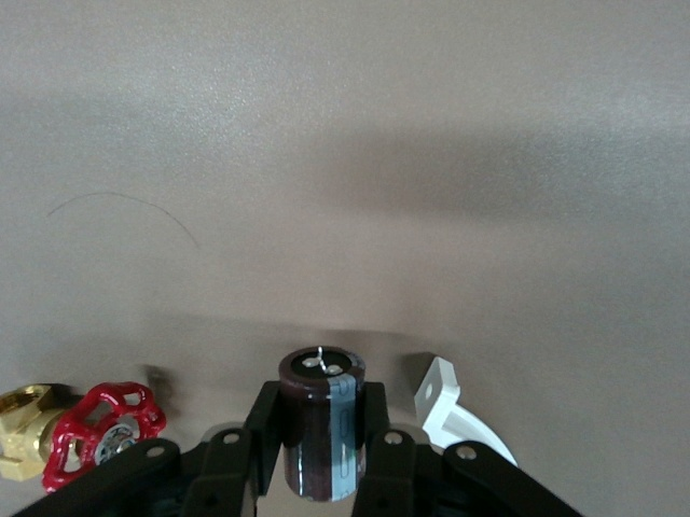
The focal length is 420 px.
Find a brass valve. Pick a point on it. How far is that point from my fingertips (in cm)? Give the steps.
Where the fingertips would meet: at (322, 420), depth ≈ 16.4 cm
Brass valve: at (29, 415), depth ≈ 18.0 cm
Forward = object depth - fingertip depth = 18.0 - 16.4 = 1.6 cm
Right of the fingertips ≈ -12.8 cm
Down from the fingertips ≈ 0.4 cm
Total distance = sqrt(forward^2 + right^2 + down^2) = sqrt(1.6^2 + (-12.8)^2 + 0.4^2) = 12.9 cm
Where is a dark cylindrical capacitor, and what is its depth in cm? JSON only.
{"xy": [321, 379], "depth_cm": 13.7}
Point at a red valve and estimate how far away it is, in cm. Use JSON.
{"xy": [101, 438], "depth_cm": 16.0}
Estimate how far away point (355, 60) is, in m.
0.150
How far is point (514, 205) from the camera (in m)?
0.161
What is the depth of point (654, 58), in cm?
14.4
